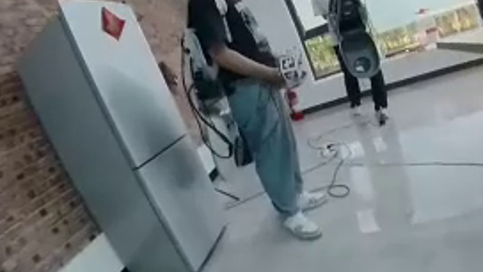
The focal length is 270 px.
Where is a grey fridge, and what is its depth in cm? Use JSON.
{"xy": [125, 152], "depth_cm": 114.9}
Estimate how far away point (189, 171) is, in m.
1.48
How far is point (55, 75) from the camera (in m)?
1.11
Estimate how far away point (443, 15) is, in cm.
244.3
